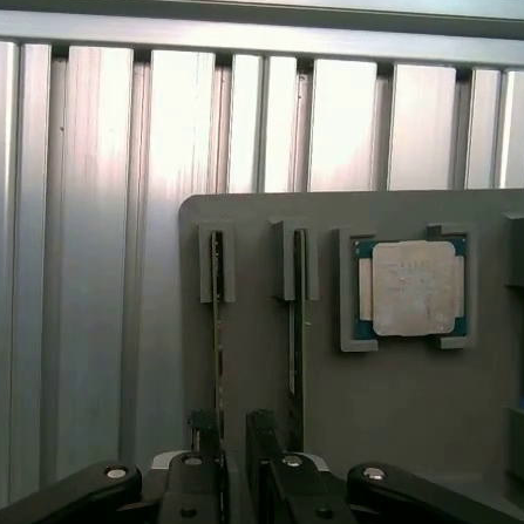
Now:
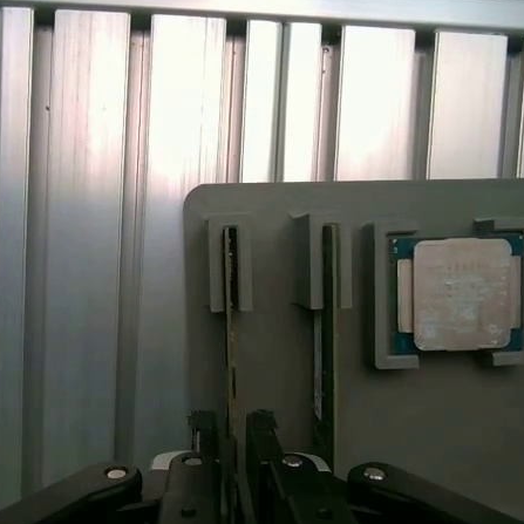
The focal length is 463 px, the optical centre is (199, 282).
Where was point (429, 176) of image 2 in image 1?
[389, 186]
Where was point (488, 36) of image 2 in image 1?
[439, 68]
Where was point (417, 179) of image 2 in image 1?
[378, 190]
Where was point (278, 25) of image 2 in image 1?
[259, 58]
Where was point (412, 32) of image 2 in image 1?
[374, 64]
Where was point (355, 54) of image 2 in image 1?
[326, 83]
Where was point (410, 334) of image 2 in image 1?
[370, 322]
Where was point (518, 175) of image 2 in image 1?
[466, 185]
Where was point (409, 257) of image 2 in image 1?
[369, 256]
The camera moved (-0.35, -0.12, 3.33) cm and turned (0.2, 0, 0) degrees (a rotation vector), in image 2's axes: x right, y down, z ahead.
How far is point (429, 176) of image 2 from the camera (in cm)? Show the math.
Same point in image 1: (389, 186)
Lens distortion: small
Without the rotation = (389, 186) rotated by (-0.2, 0, 0) degrees = (389, 188)
Parallax in x = 389 − 429 = -40 px
Pixels from centre = 389 − 199 = 190 px
Depth = (focal length × move right − pixels from centre × move ahead) ÷ parallax = (463 × (-0.35) − 190 × 3.33) ÷ (-40) = (-162.05 − 632.7) ÷ (-40) = -794.75 ÷ (-40) = 19.9 cm
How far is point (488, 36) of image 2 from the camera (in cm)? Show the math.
Same point in image 1: (439, 68)
Lens distortion: small
Without the rotation = (439, 68) rotated by (-0.2, 0, 0) degrees = (439, 70)
Parallax in x = 439 − 488 = -49 px
Pixels from centre = 439 − 199 = 240 px
Depth = (focal length × move right − pixels from centre × move ahead) ÷ parallax = (463 × (-0.35) − 240 × 3.33) ÷ (-49) = (-162.05 − 799.2) ÷ (-49) = -961.25 ÷ (-49) = 19.6 cm
